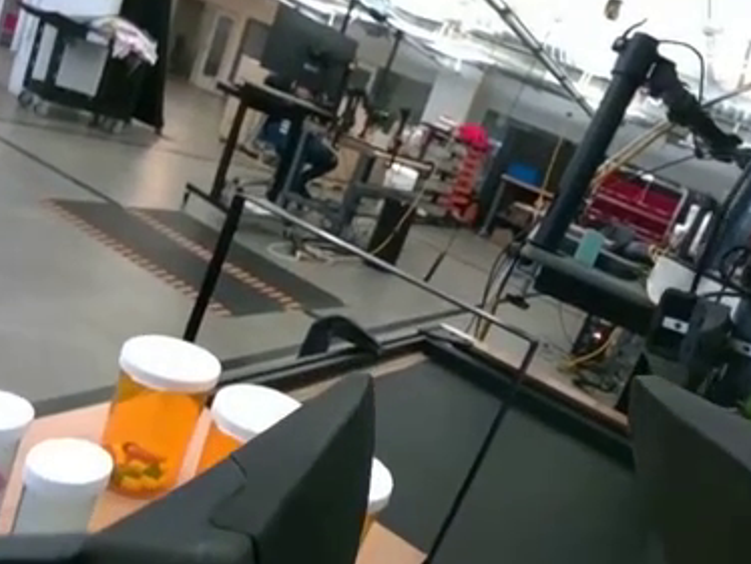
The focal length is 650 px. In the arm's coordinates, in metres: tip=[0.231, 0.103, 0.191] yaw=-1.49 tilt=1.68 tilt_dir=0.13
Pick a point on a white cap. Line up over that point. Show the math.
White cap: pixel (165, 362)
Where the gripper would land: below the image
Error right in the image ~ -0.115 m
Error up in the image ~ 0.196 m
Image right, in the arm's axes = (cos(yaw), sin(yaw)) = (cos(-1.49), sin(-1.49)) = (0.081, -0.997)
Image up, in the arm's axes = (-sin(yaw), cos(yaw)) = (0.997, 0.081)
Move = error right * image right + error up * image up = -0.115 * (0.081, -0.997) + 0.196 * (0.997, 0.081) = (0.186, 0.131) m
New position = tip + move = (0.231, 0.103) + (0.186, 0.131) = (0.417, 0.234) m
Distance to move = sqrt(0.186**2 + 0.131**2) = 0.228 m
Lined up already (within 0.02 m)? 0.228 >= 0.02, so no
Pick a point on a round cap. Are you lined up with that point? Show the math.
Round cap: pixel (53, 480)
Where the gripper would land: below the image
Error right in the image ~ -0.115 m
Error up in the image ~ 0.111 m
Image right, in the arm's axes = (cos(yaw), sin(yaw)) = (cos(-1.49), sin(-1.49)) = (0.081, -0.997)
Image up, in the arm's axes = (-sin(yaw), cos(yaw)) = (0.997, 0.081)
Move = error right * image right + error up * image up = -0.115 * (0.081, -0.997) + 0.111 * (0.997, 0.081) = (0.101, 0.124) m
New position = tip + move = (0.231, 0.103) + (0.101, 0.124) = (0.332, 0.227) m
Distance to move = sqrt(0.101**2 + 0.124**2) = 0.160 m
Lined up (within 0.02 m)? 0.160 >= 0.02, so no
